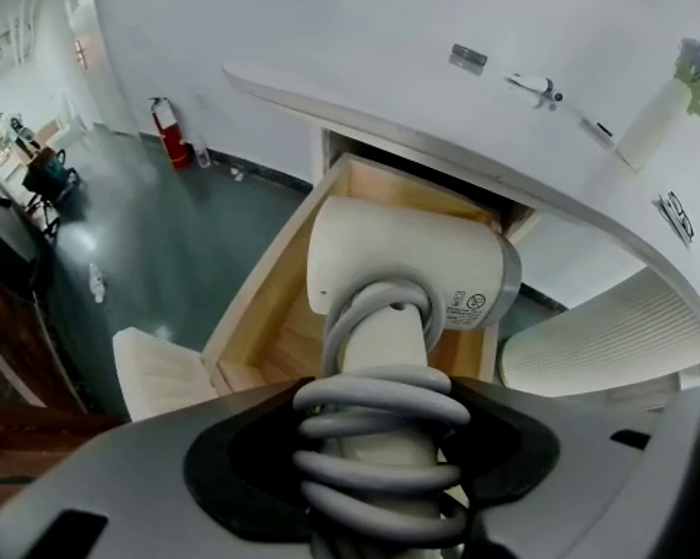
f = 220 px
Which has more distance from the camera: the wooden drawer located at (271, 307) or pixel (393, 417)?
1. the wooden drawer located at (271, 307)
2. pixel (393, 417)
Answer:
1
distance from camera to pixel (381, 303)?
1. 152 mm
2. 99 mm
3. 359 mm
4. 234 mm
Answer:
2
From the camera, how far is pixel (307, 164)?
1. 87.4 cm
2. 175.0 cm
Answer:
1
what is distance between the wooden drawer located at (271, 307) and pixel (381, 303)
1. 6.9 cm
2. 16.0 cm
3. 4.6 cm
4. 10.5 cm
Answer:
2
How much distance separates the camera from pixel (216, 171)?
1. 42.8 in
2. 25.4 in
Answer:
1
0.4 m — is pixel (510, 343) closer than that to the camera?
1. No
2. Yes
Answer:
1
